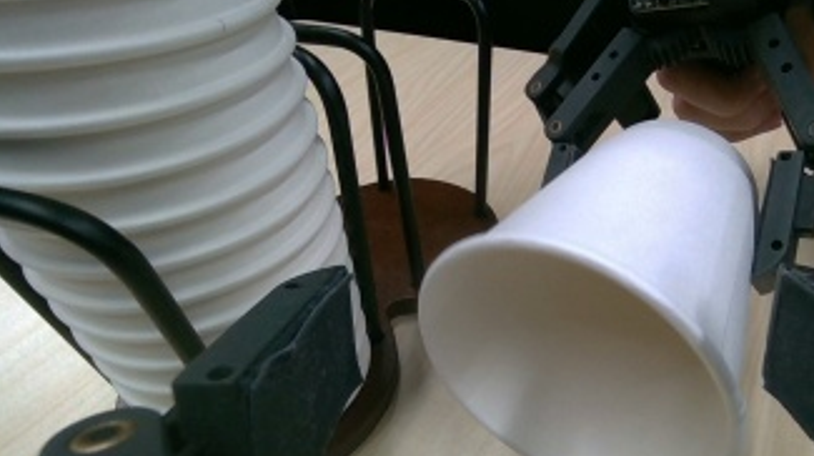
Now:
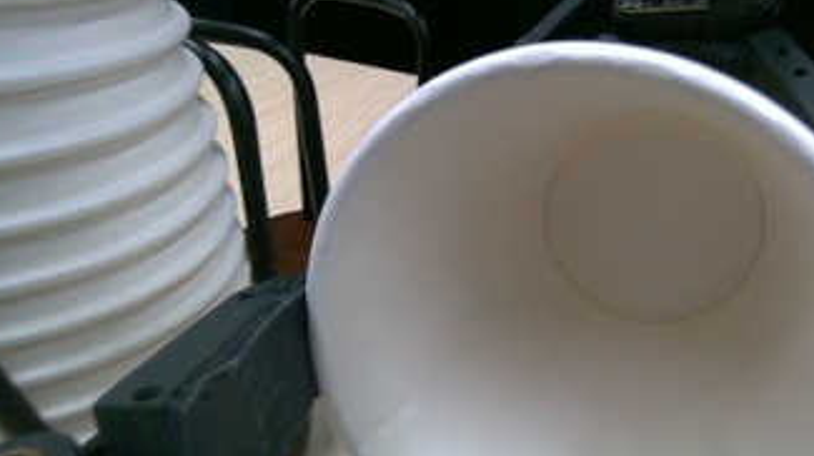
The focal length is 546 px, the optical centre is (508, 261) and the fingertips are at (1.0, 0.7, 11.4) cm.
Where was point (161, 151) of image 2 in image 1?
[278, 150]
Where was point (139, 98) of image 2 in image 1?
[261, 109]
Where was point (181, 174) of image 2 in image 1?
[293, 165]
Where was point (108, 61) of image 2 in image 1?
[241, 81]
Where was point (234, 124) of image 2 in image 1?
[329, 115]
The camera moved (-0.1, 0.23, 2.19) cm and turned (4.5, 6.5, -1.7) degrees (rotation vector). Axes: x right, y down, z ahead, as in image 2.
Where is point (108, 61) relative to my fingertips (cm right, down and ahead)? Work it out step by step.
In image 1: (241, 81)
Lens distortion: small
Without the rotation = (241, 81) rotated by (-4.5, -6.5, 1.7) degrees = (172, 109)
Shift in x = 172 − 108 = 64 px
Pixels from centre = 172 − 508 = -336 px
Depth = (focal length × move right − pixels from centre × move ahead) ÷ shift = (546 × (-0.1) − (-336) × 2.19) ÷ 64 = (-54.6 − (-735.84)) ÷ 64 = 681.24 ÷ 64 = 10.6 cm
Right of the camera = (x − centre x) × depth ÷ focal length = (108 − 508) × 10.6 ÷ 546 = -7.8 cm
Down from the camera = (y − centre y) × depth ÷ focal length = (61 − 261) × 10.6 ÷ 546 = -3.9 cm
Offset = (right, down, depth) − fingertips = (-7.8, -3.9, 10.6) − (1.0, 0.7, 11.4) = (-8.8, -4.6, -0.8) cm
Between the fingers? no
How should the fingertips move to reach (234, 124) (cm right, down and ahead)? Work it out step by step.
In image 1: (329, 115)
Lens distortion: small
Without the rotation = (329, 115) rotated by (-4.5, -6.5, 1.7) degrees = (266, 148)
Shift in x = 266 − 234 = 32 px
Pixels from centre = 266 − 508 = -242 px
Depth = (focal length × move right − pixels from centre × move ahead) ÷ shift = (546 × (-0.1) − (-242) × 2.19) ÷ 32 = (-54.6 − (-529.98)) ÷ 32 = 475.38 ÷ 32 = 14.9 cm
Right of the camera = (x − centre x) × depth ÷ focal length = (234 − 508) × 14.9 ÷ 546 = -7.5 cm
Down from the camera = (y − centre y) × depth ÷ focal length = (124 − 261) × 14.9 ÷ 546 = -3.7 cm
Offset = (right, down, depth) − fingertips = (-7.5, -3.7, 14.9) − (1.0, 0.7, 11.4) = (-8.5, -4.4, 3.5) cm
Between the fingers? no
